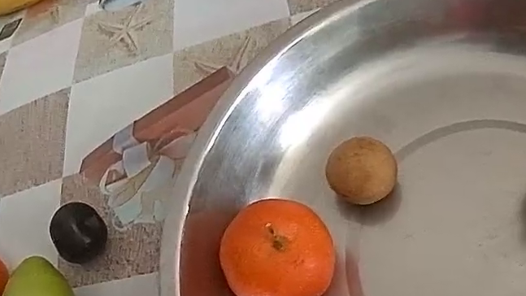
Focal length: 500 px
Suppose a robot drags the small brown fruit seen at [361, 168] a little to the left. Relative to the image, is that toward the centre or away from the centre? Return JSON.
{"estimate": "toward the centre"}

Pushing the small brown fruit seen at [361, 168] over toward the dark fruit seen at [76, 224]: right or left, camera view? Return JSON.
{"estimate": "left"}

